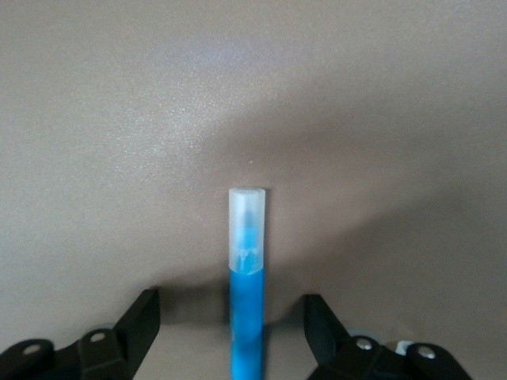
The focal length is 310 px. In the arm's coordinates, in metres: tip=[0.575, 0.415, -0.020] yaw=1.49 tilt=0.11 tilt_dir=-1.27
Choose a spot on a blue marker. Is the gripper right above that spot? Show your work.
Blue marker: at (247, 301)
Going straight down, the gripper lands at: (235, 302)
Error right in the picture ≈ 0.010 m
Error up in the picture ≈ 0.015 m
Picture right, in the arm's axes = (cos(yaw), sin(yaw)) = (cos(1.49), sin(1.49)) = (0.081, 0.997)
Picture up, in the arm's axes = (-sin(yaw), cos(yaw)) = (-0.997, 0.081)
Move = error right × picture right + error up × picture up = 0.010 × (0.081, 0.997) + 0.015 × (-0.997, 0.081) = (-0.014, 0.011) m
Target = tip + move = (0.575, 0.415) + (-0.014, 0.011) = (0.561, 0.426) m
Distance to move = √((-0.014)² + 0.011²) = 0.018 m
Lined up (within 0.02 m)? 0.018 < 0.02, so yes
